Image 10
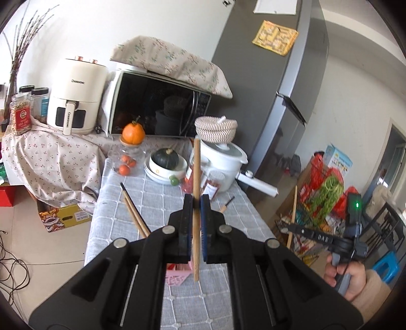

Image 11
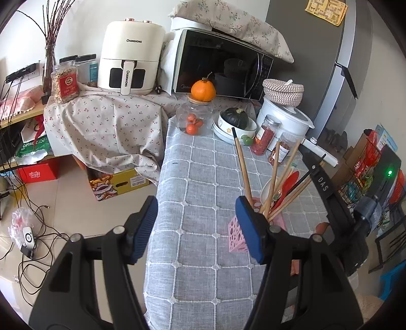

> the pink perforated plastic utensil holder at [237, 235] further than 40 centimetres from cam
Nope
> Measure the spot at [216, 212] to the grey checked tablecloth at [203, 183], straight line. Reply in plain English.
~8.6 centimetres
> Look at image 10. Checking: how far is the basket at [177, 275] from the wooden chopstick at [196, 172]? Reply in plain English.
About 22.1 centimetres.
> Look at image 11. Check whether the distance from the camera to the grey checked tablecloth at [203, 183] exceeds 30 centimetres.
Yep
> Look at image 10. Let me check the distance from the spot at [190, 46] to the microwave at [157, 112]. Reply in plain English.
My estimate is 56.4 centimetres.
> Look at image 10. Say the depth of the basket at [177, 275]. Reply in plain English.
Maybe 22.6 centimetres.
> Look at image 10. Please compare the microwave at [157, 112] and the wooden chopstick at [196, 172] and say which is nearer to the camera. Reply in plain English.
The wooden chopstick is closer to the camera.
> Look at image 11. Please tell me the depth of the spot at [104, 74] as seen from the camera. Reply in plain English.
About 42.1 centimetres.
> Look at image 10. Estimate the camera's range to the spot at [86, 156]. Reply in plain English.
I'd estimate 48.4 centimetres.
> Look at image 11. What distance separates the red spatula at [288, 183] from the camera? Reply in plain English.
Roughly 23.6 centimetres.
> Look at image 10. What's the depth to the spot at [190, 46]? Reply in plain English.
Depth: 79.9 centimetres.
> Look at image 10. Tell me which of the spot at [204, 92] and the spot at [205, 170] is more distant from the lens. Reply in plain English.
The spot at [204, 92] is deeper.
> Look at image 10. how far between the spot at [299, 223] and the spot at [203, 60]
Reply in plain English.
Around 85.2 centimetres.
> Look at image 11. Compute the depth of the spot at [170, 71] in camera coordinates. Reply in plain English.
Roughly 49.8 centimetres from the viewpoint.
